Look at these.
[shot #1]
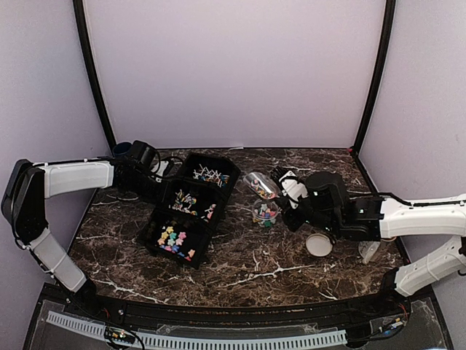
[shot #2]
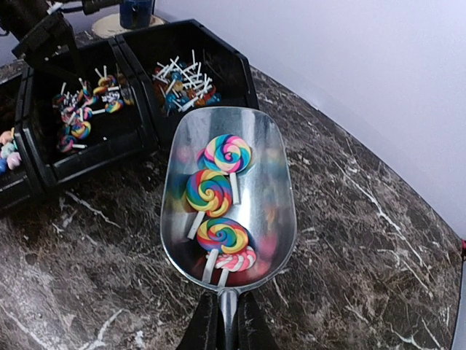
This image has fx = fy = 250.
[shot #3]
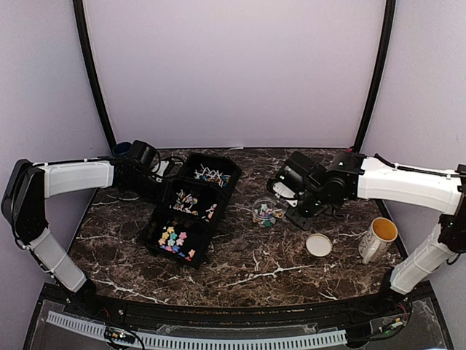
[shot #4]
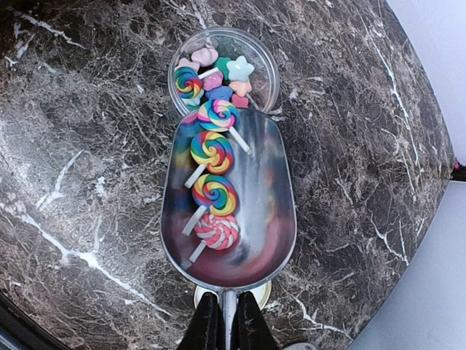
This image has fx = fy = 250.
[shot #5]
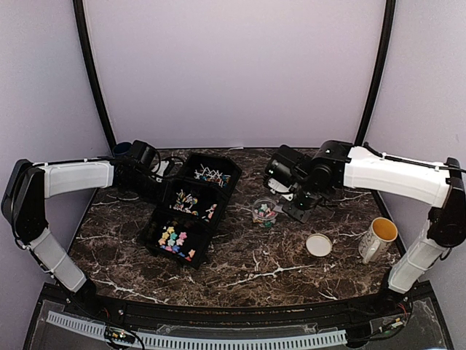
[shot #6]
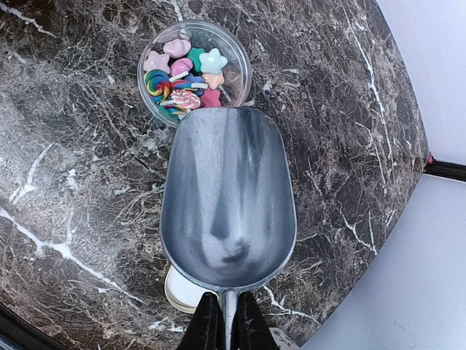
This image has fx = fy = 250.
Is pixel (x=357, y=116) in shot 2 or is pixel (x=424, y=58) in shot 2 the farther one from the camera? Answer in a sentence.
Looking at pixel (x=357, y=116) in shot 2 and pixel (x=424, y=58) in shot 2, the one further back is pixel (x=357, y=116) in shot 2.
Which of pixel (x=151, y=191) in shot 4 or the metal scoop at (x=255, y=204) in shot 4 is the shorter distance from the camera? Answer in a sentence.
Depth-wise, of pixel (x=151, y=191) in shot 4 and the metal scoop at (x=255, y=204) in shot 4, the nearer is the metal scoop at (x=255, y=204) in shot 4.
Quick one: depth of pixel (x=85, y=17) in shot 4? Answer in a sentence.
The range from the camera to pixel (x=85, y=17) in shot 4 is 0.182 meters.
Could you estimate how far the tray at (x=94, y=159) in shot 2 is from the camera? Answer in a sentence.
The tray at (x=94, y=159) in shot 2 sits 0.210 meters from the camera.
